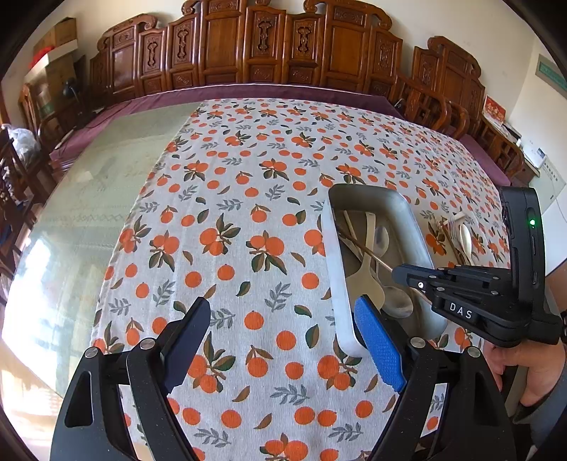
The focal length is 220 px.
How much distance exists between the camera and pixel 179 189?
32.6 cm

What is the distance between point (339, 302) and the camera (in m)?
0.21

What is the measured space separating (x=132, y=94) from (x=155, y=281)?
4.913ft

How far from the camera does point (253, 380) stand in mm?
189

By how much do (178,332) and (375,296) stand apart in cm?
20.7

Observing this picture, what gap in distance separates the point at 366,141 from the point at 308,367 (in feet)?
1.59

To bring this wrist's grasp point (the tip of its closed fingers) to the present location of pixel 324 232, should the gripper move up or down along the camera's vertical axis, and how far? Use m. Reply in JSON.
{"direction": "up", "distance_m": 0.046}

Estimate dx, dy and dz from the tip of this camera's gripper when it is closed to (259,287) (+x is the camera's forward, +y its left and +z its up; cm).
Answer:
(11.7, 2.7, -1.9)

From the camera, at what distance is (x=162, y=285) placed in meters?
0.24

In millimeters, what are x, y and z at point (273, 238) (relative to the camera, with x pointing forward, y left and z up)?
(286, 12, 4)

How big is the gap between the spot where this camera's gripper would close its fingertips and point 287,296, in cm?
11.6

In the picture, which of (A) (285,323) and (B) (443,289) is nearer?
(B) (443,289)

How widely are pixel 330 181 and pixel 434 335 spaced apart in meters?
0.28

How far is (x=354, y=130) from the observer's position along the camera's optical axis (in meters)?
0.48

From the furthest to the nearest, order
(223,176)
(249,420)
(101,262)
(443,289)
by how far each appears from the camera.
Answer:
(223,176), (101,262), (249,420), (443,289)

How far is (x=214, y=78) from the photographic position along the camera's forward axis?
0.96 meters

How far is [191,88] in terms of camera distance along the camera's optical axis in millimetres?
935

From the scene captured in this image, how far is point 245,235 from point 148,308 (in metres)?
0.16

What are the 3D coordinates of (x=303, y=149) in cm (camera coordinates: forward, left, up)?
(40.6, -4.0, 18.2)

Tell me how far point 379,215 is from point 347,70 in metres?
1.15

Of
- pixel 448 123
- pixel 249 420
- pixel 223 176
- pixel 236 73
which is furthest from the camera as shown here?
pixel 236 73

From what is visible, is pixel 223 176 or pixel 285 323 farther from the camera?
pixel 223 176

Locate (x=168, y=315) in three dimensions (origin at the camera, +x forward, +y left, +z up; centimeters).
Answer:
(21.7, 13.2, -8.5)

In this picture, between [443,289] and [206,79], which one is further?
[206,79]

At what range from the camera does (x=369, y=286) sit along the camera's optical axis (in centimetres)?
23.3

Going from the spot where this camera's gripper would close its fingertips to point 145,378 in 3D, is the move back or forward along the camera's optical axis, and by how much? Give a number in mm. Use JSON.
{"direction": "back", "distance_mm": 78}

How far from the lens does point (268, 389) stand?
0.18 meters
